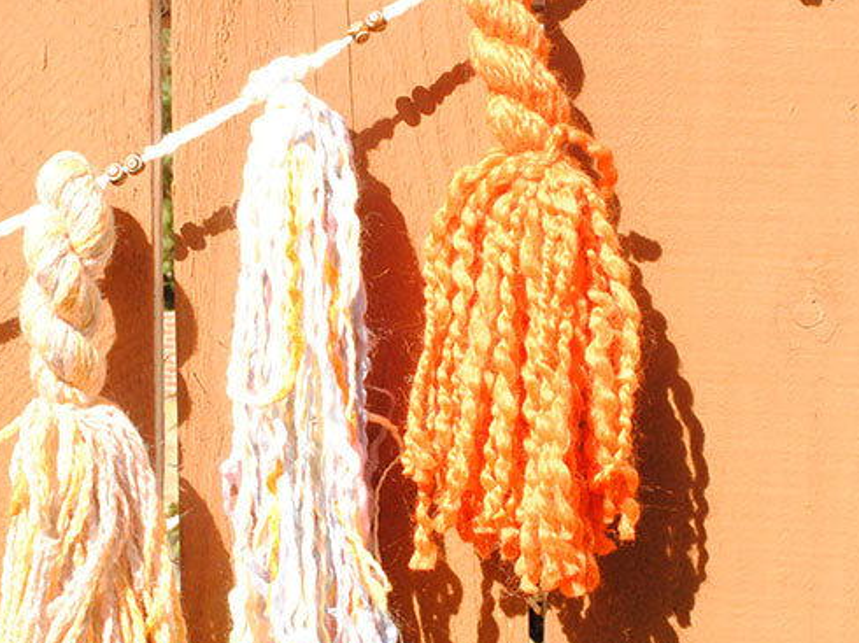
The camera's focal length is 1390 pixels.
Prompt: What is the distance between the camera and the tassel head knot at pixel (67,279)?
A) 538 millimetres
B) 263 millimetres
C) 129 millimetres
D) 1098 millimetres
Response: A

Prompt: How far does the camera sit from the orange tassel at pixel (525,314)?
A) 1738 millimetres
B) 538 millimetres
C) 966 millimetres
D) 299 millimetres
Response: B

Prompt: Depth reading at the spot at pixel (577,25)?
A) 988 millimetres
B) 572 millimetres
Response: B

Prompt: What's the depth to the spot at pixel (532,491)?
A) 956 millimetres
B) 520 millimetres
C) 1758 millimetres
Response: B

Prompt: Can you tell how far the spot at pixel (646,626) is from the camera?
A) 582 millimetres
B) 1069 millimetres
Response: A

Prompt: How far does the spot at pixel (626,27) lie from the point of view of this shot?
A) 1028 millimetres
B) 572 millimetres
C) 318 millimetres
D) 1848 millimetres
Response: B

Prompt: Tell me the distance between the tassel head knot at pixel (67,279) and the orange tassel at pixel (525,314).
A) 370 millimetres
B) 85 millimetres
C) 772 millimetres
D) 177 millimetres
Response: D

